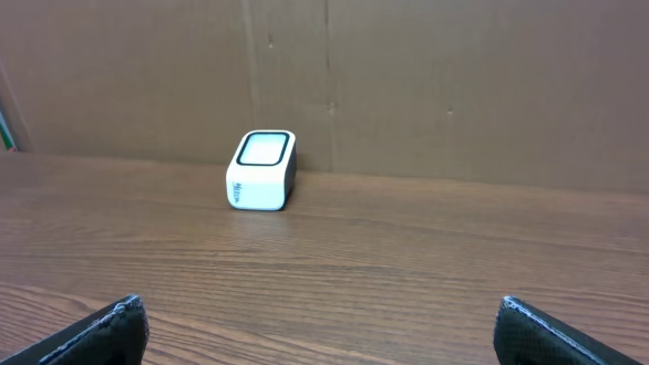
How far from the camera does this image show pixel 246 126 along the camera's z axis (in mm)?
677

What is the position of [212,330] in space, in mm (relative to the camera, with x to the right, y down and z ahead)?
(-104, 137, 329)

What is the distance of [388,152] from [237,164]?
0.254m

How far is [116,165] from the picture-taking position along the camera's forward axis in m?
0.737

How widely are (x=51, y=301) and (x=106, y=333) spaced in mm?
391

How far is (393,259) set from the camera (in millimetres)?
418

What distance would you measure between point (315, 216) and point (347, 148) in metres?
0.171

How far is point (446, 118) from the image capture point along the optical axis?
0.569 m

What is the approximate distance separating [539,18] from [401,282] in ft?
1.312

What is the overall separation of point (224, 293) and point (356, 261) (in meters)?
0.150

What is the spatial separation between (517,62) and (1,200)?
0.859 meters

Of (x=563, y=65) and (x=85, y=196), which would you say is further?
(x=85, y=196)

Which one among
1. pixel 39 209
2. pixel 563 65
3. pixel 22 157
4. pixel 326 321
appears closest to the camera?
pixel 326 321

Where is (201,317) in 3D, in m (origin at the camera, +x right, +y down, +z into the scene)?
(-0.120, 0.132, 0.344)

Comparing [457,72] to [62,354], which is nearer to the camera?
[62,354]

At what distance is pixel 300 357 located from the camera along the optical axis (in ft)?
0.985

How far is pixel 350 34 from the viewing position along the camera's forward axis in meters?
0.558

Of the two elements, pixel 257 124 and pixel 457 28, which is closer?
pixel 457 28

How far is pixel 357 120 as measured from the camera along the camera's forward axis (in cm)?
61.1

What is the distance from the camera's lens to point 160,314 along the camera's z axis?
349 millimetres

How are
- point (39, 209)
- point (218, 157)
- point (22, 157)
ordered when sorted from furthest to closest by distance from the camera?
point (22, 157)
point (218, 157)
point (39, 209)

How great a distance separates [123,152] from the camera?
2.594 feet

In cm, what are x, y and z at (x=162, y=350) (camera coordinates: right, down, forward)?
(-14.2, 14.7, 31.0)
